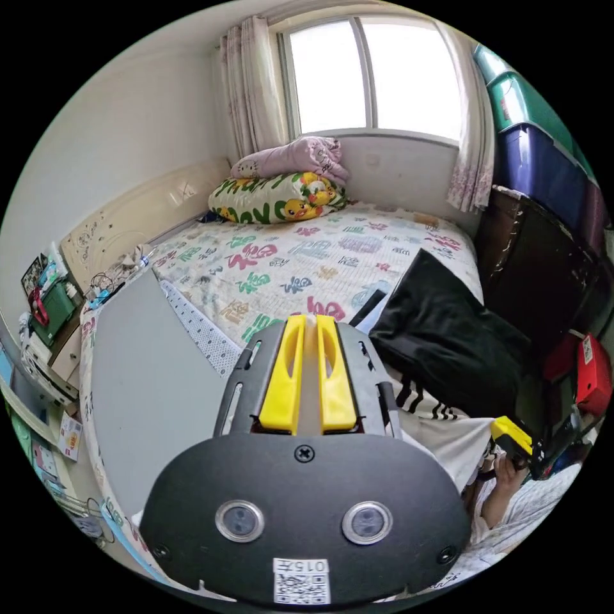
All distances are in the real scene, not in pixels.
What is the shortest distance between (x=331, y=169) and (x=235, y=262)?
3.635 ft

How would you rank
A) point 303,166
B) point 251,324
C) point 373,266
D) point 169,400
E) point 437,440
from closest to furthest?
point 437,440 → point 169,400 → point 251,324 → point 373,266 → point 303,166

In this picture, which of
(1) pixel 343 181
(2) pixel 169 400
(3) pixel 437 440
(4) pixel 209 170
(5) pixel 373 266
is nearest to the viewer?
(3) pixel 437 440

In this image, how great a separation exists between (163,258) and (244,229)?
732 mm

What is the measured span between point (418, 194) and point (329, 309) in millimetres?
1453

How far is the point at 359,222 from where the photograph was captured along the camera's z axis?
1093mm

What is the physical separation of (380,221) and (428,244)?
1.321 feet

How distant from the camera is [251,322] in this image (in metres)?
0.551

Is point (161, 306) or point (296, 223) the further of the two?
point (296, 223)

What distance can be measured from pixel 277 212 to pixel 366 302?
39.34 inches

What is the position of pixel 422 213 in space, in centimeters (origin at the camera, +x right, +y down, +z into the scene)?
(98.4, -86.5, 122.9)

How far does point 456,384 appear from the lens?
0.234 m

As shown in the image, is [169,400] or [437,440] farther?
[169,400]

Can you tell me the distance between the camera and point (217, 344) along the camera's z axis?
1.614 ft

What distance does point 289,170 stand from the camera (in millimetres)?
1117

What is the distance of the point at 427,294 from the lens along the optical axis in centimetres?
33.6

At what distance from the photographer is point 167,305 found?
2.161ft

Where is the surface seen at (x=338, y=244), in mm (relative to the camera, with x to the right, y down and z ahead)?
(148, -347, 862)

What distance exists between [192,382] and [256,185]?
152.2cm

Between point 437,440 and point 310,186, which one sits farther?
point 310,186

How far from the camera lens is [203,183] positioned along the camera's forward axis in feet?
5.803

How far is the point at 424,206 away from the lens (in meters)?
1.191

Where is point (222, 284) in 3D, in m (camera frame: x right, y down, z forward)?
(-0.369, -0.125, 0.715)
